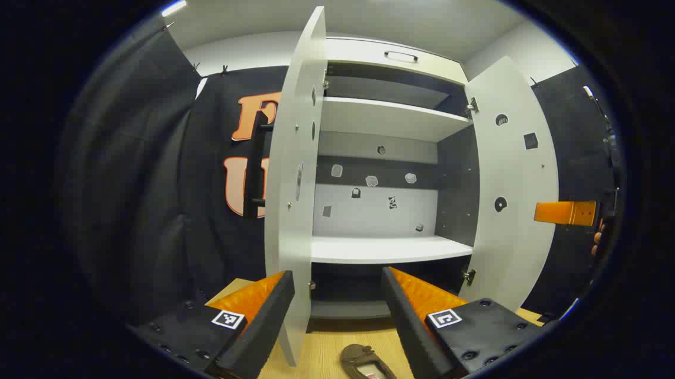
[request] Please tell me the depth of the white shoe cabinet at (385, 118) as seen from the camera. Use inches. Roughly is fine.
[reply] roughly 23 in
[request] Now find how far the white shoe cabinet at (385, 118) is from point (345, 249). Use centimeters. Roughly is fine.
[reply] roughly 49 cm
